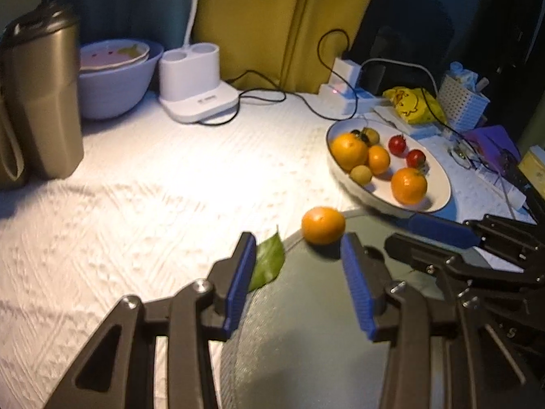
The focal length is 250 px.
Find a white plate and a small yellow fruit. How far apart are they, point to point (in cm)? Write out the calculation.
White plate: at (441, 191), depth ≈ 28.7 cm
Small yellow fruit: at (322, 224), depth ≈ 19.1 cm
Difference across the image ≈ 17.1 cm
Depth difference = 28.7 - 19.1 = 9.6 cm
Distance = √(difference across the image² + depth difference²) = √(17.1² + 9.6²) = 19.6 cm
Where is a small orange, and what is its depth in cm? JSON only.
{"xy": [408, 182], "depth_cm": 25.4}
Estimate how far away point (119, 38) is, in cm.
26.8
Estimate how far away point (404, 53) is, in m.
0.562
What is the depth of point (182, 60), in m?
0.270
